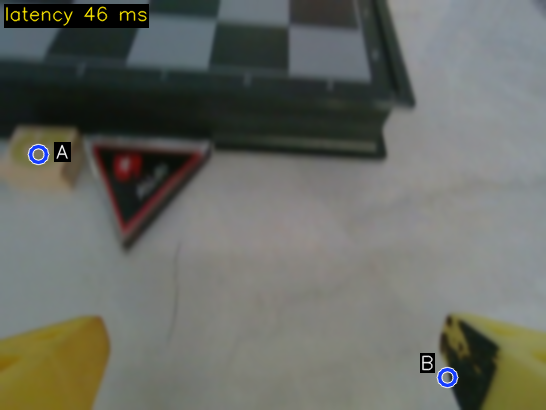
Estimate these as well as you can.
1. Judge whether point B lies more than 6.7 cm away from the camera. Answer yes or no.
yes
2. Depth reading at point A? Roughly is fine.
around 16 cm
